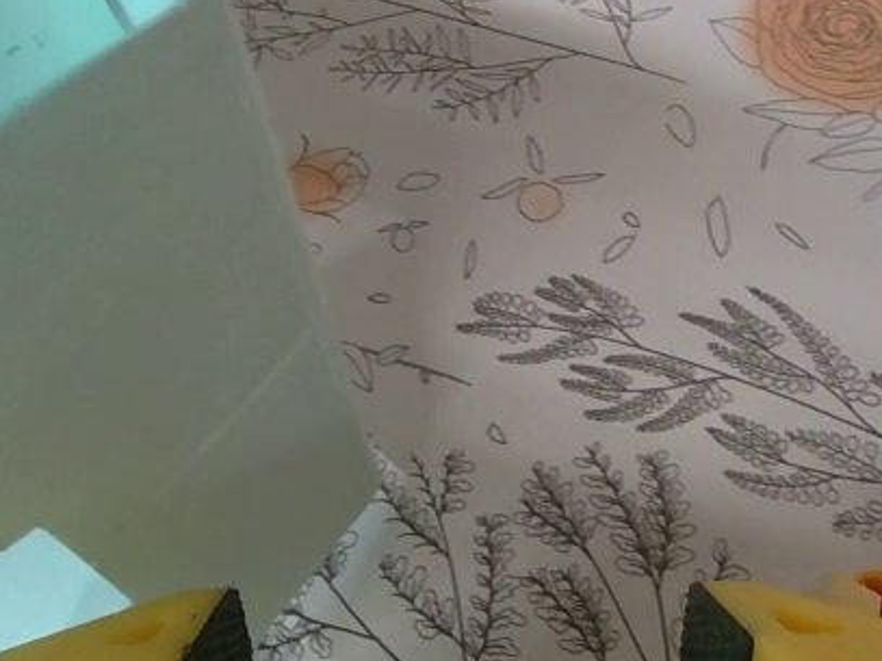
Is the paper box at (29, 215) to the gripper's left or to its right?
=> left
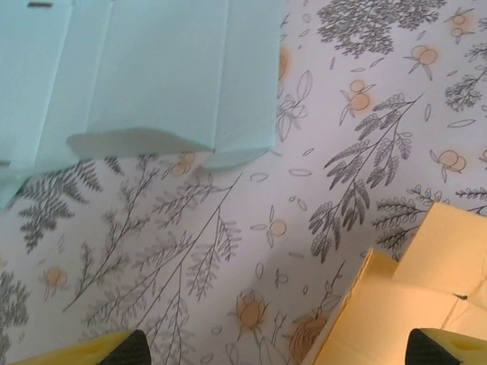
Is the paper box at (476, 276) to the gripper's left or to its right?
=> right
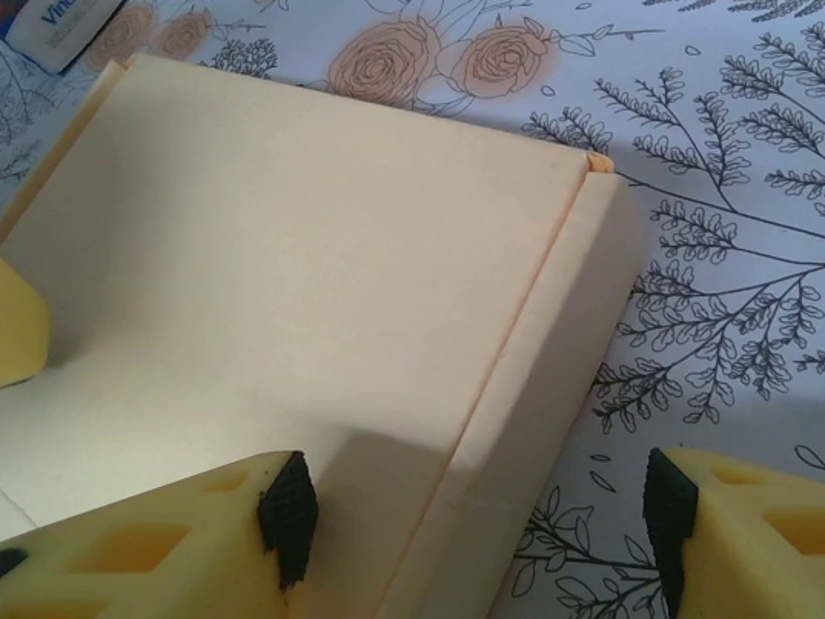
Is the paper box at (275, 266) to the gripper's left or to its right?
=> left
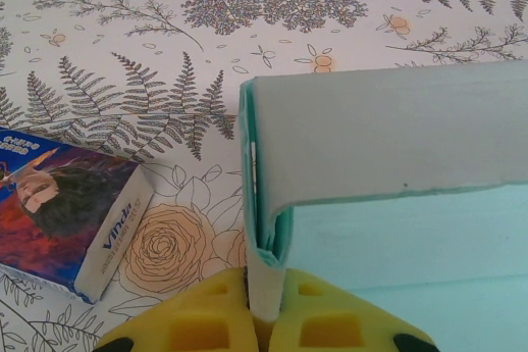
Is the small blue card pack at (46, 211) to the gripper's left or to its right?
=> left
